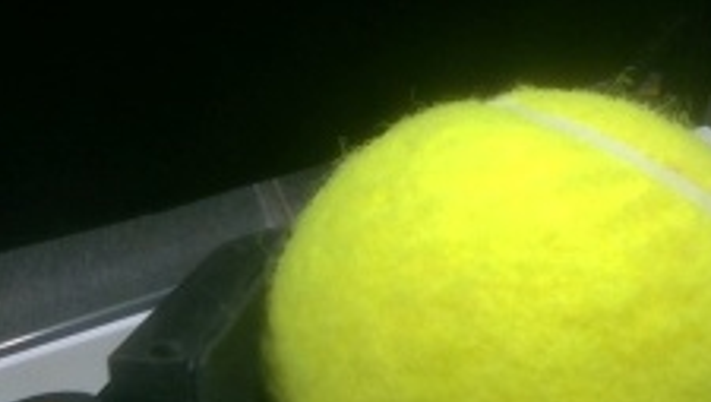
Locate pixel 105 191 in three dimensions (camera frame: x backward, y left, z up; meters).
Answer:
(-1.172, 0.392, 0.014)

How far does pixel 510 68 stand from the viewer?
1271mm

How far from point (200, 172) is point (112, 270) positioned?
0.276 meters

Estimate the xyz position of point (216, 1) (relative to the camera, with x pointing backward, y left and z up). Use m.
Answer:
(-1.037, 0.194, 0.285)

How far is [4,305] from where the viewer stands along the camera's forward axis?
50.37 inches

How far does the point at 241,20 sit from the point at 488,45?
1.422 feet

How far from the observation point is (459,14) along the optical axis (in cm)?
116.5

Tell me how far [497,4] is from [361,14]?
245mm

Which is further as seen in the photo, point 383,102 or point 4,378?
point 383,102

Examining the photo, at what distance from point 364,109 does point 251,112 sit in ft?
0.646

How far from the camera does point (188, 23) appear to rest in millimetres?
1043

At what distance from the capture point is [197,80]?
1101 millimetres

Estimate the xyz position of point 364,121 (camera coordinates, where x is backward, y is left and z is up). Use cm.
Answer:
(-124.6, -2.2, 14.1)

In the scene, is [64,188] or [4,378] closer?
[4,378]

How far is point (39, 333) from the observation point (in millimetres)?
1217

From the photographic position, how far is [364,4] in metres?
1.104

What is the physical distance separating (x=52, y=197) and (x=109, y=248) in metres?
0.239

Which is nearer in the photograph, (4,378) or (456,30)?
(4,378)

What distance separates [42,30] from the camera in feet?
3.263

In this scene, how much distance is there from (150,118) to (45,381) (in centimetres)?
95.4

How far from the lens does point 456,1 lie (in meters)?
1.150
